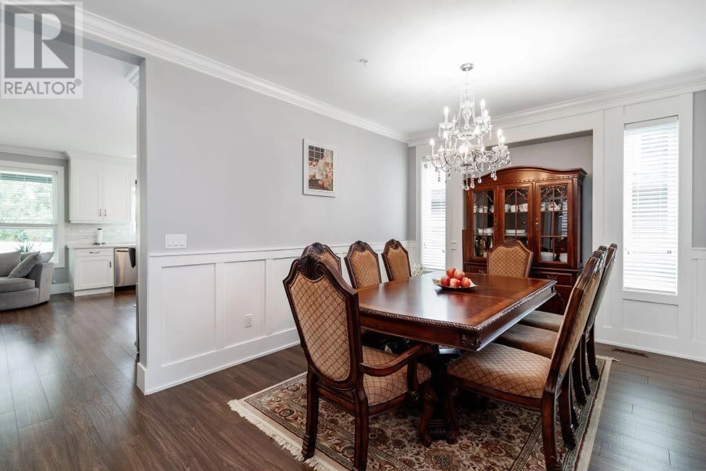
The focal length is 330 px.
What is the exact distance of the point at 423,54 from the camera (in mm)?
2678

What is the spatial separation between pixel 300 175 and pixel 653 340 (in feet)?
13.1

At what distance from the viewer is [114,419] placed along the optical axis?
2.12 meters

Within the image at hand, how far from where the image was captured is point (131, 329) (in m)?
4.02

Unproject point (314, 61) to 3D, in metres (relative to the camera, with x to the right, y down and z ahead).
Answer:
(-0.33, -1.50, 2.82)

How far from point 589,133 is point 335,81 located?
295 centimetres

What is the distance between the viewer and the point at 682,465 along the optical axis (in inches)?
66.9

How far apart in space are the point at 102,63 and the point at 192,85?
0.89 meters

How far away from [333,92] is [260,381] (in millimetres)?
2894

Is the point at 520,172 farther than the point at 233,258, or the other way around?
the point at 520,172

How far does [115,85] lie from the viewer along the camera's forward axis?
10.8ft

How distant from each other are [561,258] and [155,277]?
4.05 m

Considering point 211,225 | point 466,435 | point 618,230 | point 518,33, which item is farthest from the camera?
point 618,230

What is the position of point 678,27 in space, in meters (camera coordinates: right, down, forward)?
(2.31, -1.48, 2.32)

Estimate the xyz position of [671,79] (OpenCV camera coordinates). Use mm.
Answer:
(3021, -1481, 3102)

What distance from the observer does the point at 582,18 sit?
2.20m

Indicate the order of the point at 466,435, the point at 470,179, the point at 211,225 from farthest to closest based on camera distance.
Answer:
the point at 470,179
the point at 211,225
the point at 466,435

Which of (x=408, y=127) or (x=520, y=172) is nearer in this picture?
(x=520, y=172)

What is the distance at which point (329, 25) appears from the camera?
2.32 metres

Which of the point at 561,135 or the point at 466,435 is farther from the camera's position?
the point at 561,135

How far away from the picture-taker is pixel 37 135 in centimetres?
504

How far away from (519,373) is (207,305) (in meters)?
2.42

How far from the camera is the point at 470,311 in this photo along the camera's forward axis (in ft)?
5.94
